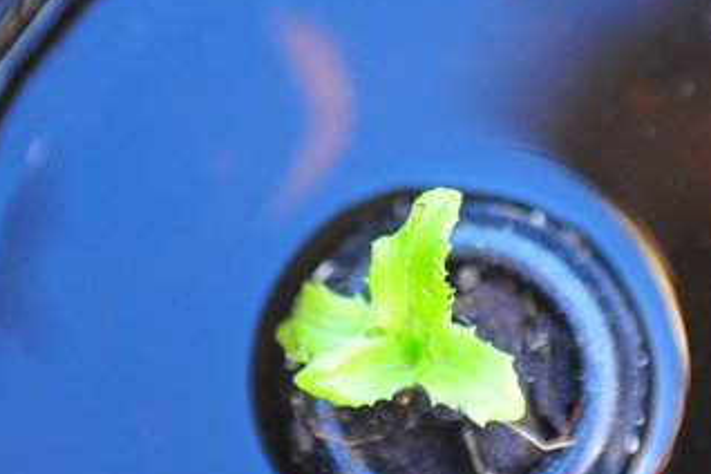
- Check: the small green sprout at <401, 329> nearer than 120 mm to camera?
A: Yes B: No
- B
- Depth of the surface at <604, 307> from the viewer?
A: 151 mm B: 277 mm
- B
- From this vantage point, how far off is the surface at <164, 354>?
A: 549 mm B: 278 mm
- B
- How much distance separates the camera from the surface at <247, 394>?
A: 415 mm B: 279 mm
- B
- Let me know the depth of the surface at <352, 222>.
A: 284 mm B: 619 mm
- A
